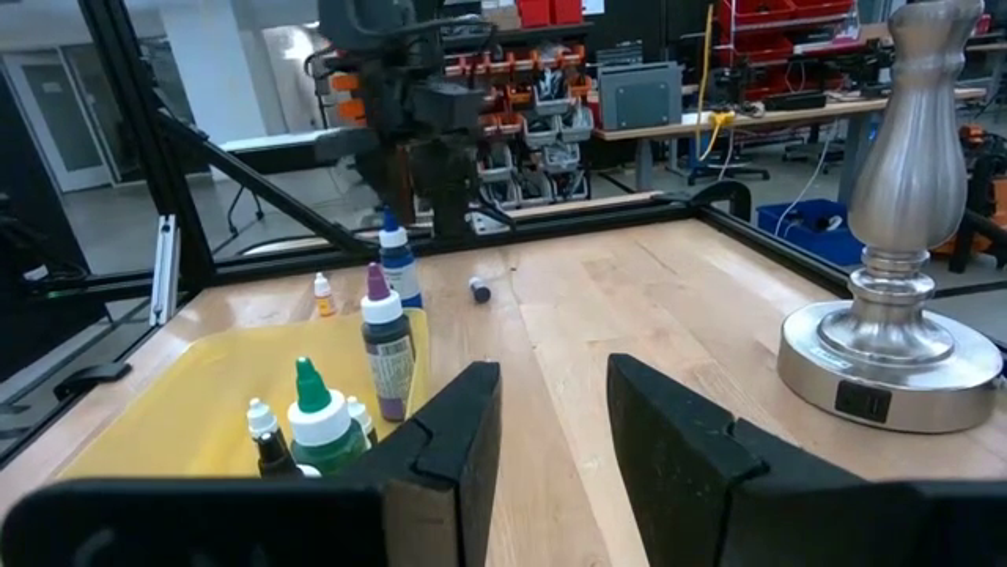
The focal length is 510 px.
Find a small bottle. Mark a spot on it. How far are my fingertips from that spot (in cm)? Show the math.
Where the fingertips would meet: at (555, 372), depth ≈ 10.9 cm
Small bottle: at (386, 322), depth ≈ 35.0 cm
Forward = object depth - fingertip depth = 35.0 - 10.9 = 24.1 cm
Right of the fingertips ≈ -9.4 cm
Down from the fingertips ≈ 0.6 cm
Straight-line distance = sqrt(forward^2 + right^2 + down^2) = sqrt(24.1^2 + (-9.4)^2 + 0.6^2) = 25.9 cm
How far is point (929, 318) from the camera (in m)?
0.346
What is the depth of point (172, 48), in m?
3.970
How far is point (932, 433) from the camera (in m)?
0.316
